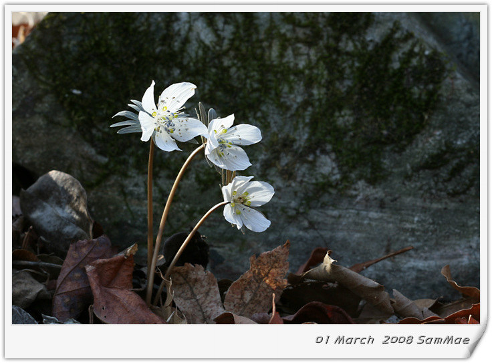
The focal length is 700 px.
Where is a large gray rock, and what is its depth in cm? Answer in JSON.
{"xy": [310, 116], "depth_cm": 32.5}
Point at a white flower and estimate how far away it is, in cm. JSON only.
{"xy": [164, 117], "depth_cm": 22.7}
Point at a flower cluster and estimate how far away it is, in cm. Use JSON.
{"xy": [216, 146], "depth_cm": 22.2}
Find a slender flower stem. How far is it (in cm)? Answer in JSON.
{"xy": [163, 224], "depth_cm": 24.4}
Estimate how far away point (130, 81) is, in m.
0.326
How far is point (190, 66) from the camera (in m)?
0.328
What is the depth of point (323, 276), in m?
0.256
